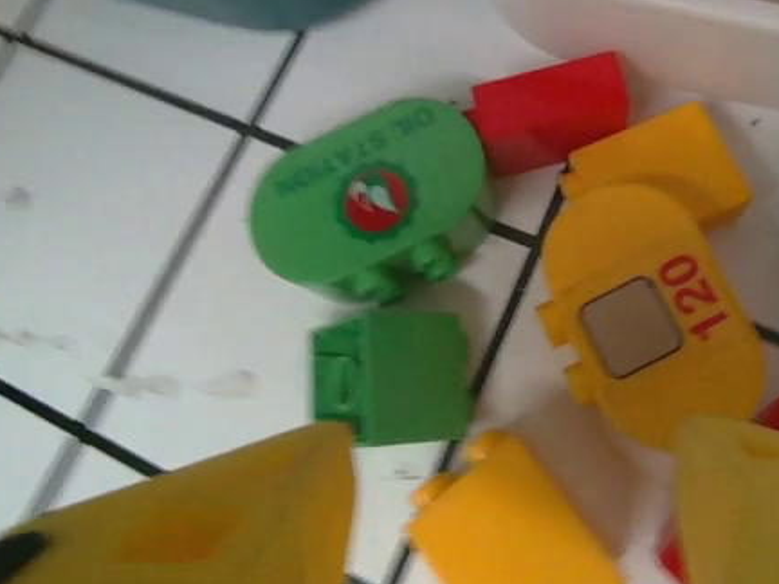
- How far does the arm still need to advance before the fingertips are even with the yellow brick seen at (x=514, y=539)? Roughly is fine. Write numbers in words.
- Thirty-five millimetres.
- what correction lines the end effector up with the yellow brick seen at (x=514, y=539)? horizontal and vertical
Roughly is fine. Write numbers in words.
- Two millimetres right and sixty-one millimetres down.
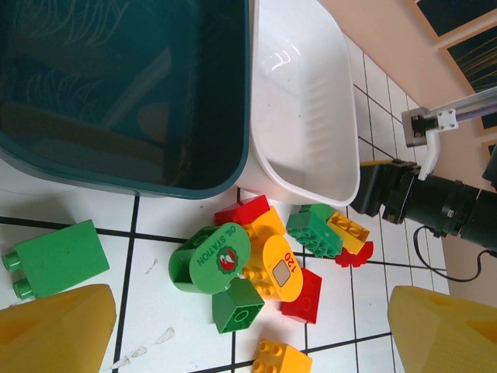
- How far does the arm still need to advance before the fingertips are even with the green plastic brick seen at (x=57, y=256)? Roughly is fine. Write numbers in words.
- Sixty-one millimetres.
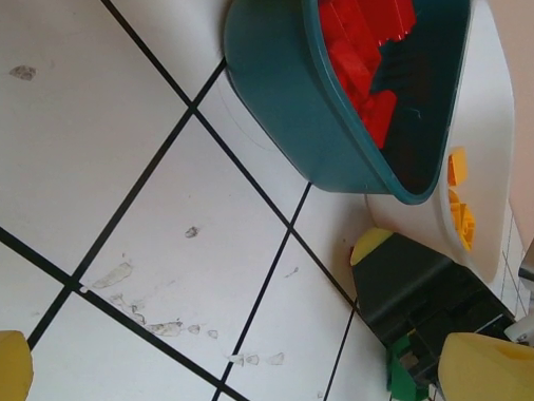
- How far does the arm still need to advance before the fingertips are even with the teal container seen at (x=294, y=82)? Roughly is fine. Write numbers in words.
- One hundred twenty-five millimetres.
